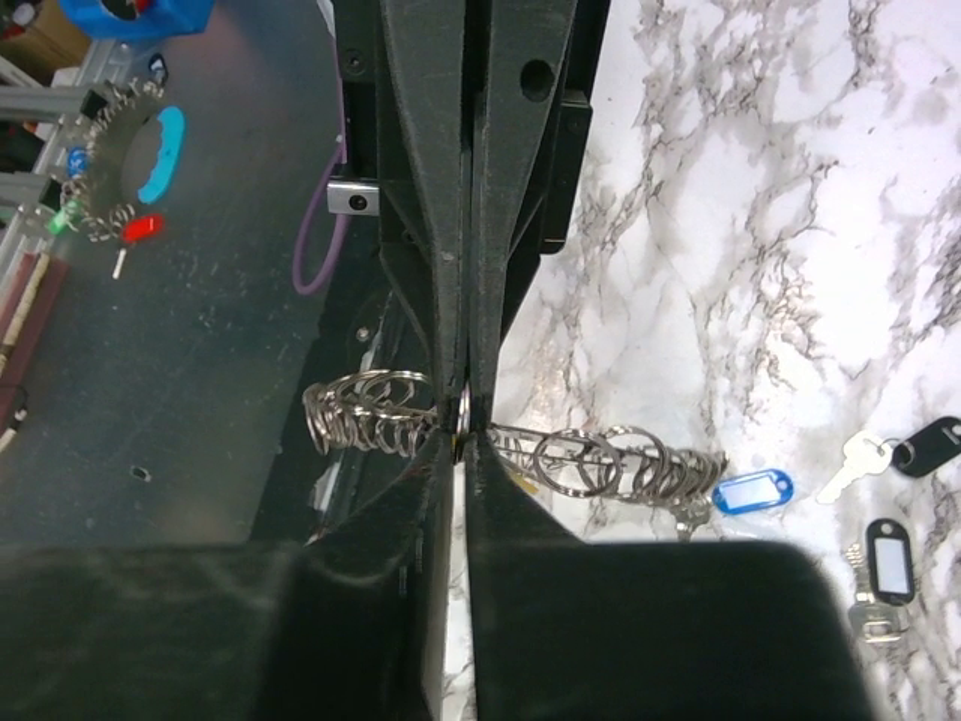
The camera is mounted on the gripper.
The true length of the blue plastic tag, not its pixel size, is five centimetres.
